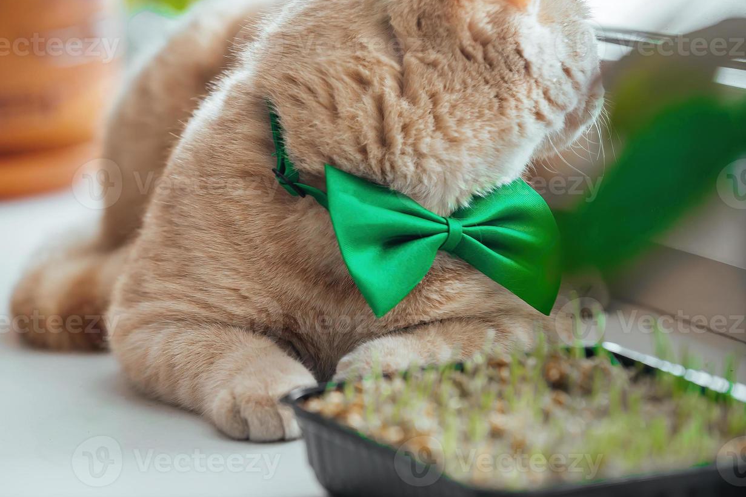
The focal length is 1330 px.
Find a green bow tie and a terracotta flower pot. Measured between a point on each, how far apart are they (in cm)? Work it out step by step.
Green bow tie: pixel (420, 235), depth: about 53.9 cm
Terracotta flower pot: pixel (2, 76), depth: about 90.9 cm
Difference across the image: about 27.0 cm
Depth difference = 90.9 - 53.9 = 37.0 cm
Total distance = sqrt(difference across the image^2 + depth difference^2) = sqrt(27.0^2 + 37.0^2) = 45.8 cm
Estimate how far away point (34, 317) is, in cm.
68.2
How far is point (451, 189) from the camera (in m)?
0.541
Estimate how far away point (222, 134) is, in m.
0.571
